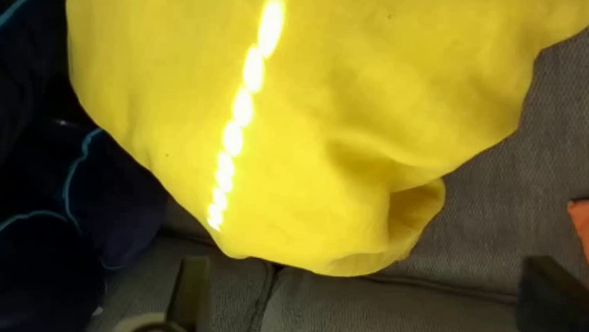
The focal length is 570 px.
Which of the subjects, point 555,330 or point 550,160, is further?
point 550,160

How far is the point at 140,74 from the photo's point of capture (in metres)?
0.360

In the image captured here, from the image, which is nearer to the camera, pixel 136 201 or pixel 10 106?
pixel 10 106

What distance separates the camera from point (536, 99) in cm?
43.7

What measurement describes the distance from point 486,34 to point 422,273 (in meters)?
0.303

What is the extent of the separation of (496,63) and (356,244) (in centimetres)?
11.8

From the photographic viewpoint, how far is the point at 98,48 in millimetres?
399

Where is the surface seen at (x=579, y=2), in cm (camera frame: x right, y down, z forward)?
(13.5, -7.7, 28.8)

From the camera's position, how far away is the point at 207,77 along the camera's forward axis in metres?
0.310

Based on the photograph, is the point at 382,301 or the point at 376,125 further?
the point at 382,301

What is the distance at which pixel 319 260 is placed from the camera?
349mm

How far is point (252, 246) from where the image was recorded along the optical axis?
36.5cm

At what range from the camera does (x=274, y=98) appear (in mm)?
285

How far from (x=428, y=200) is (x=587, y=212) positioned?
152mm

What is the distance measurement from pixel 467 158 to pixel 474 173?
0.615ft

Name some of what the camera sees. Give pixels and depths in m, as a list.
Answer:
- plump yellow fabric cushion (349, 89): 0.272 m

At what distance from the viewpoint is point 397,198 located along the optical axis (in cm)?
35.3

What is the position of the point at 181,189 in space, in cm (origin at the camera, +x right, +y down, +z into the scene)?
(-7.7, 1.6, 38.4)
